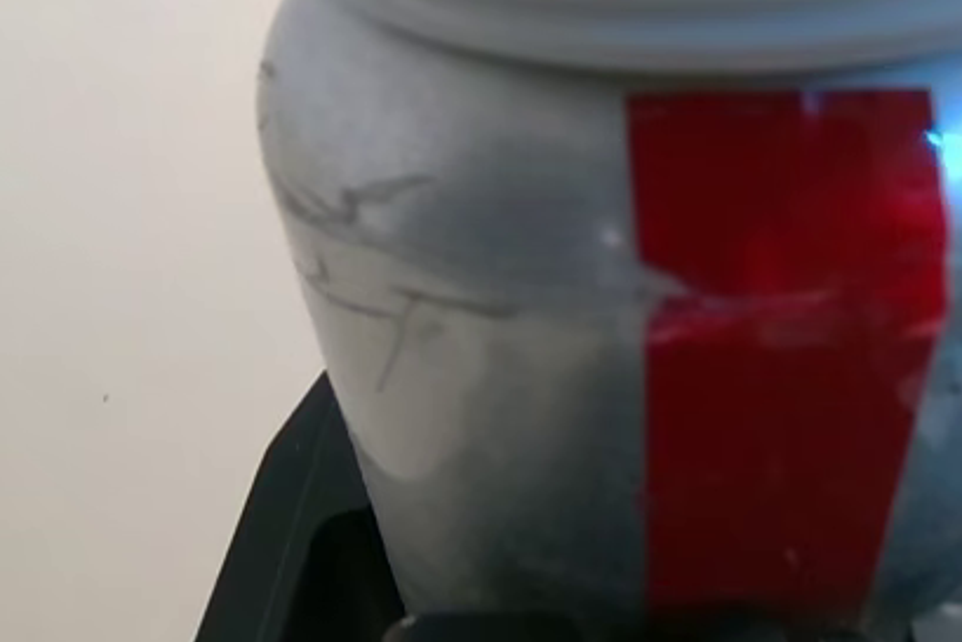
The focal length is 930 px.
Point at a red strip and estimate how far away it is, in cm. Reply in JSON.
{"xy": [789, 205], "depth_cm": 5.4}
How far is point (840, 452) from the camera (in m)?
0.061
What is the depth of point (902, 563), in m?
0.067
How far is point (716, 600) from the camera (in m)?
0.066
